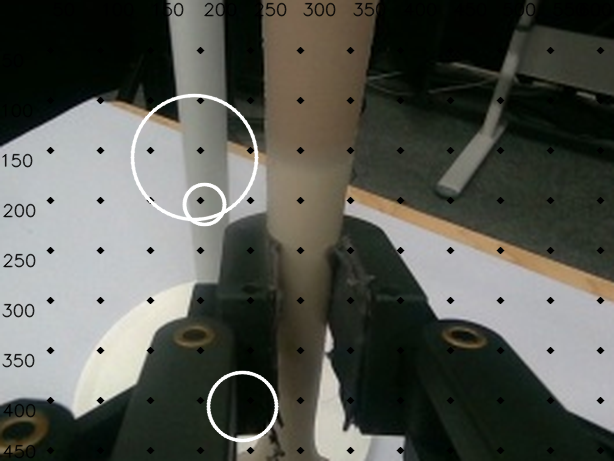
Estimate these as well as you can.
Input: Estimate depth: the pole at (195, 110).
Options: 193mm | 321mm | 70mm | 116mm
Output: 193mm
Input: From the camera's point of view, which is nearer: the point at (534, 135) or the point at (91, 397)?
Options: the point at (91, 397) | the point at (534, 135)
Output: the point at (91, 397)
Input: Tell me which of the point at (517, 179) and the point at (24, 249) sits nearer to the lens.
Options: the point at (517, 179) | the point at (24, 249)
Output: the point at (24, 249)
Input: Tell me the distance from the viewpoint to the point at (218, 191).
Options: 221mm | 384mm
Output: 221mm
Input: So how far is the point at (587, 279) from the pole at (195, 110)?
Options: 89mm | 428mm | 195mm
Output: 428mm
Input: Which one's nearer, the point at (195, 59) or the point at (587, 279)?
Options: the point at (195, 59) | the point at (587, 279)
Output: the point at (195, 59)
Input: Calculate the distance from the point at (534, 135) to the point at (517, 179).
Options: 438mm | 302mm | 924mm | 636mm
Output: 302mm
